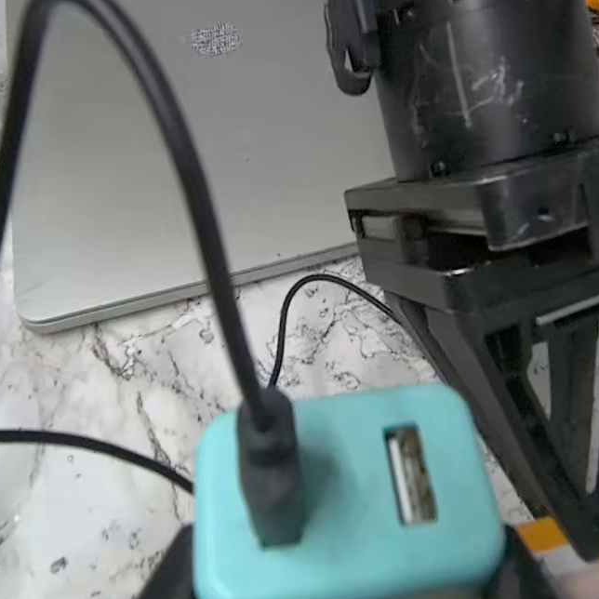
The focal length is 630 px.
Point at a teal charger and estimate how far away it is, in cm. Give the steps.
Location: (360, 595)
Opposite edges: (193, 555), (496, 509)
Span in pixels = √((496 - 193)² + (555 - 509)²) = 306 px
Physical span ≈ 3.8 cm
Depth = focal length × physical span / span in pixels = 630 × 3.8 / 306 = 7.8 cm
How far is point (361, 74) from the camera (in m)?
0.16
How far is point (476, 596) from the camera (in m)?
0.08
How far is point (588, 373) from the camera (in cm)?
15.8
